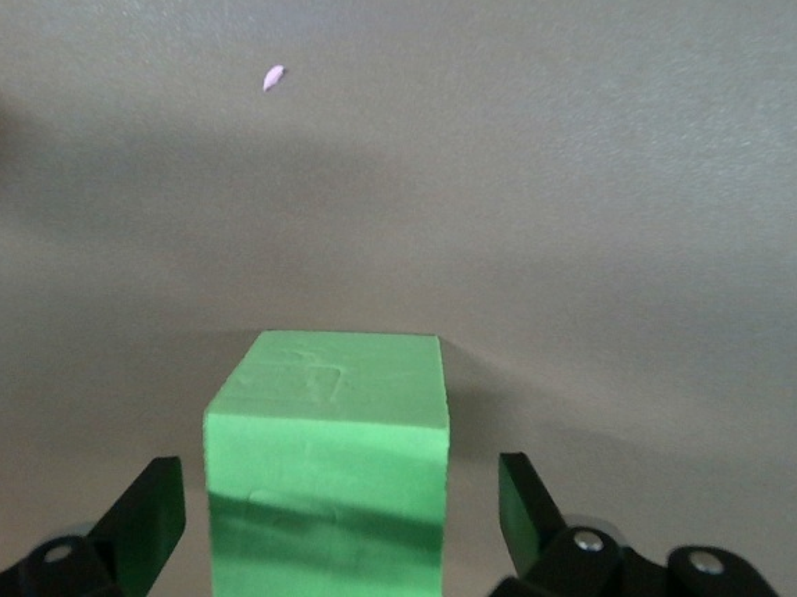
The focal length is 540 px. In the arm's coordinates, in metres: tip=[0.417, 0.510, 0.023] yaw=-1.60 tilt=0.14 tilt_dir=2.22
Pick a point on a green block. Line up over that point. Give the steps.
Green block: at (326, 426)
Where the gripper would land: (343, 461)
Error right in the picture ≈ 0.004 m
Error up in the picture ≈ 0.033 m
Picture right, in the arm's axes = (cos(yaw), sin(yaw)) = (cos(-1.60), sin(-1.60)) = (-0.029, -1.000)
Picture up, in the arm's axes = (-sin(yaw), cos(yaw)) = (1.000, -0.029)
Move = error right × picture right + error up × picture up = 0.004 × (-0.029, -1.000) + 0.033 × (1.000, -0.029) = (0.033, -0.005) m
Goal = tip + move = (0.417, 0.510) + (0.033, -0.005) = (0.450, 0.505) m
Distance to move = √(0.033² + (-0.005)²) = 0.033 m
Lined up already (within 0.02 m)? 0.033 ≥ 0.02, so no
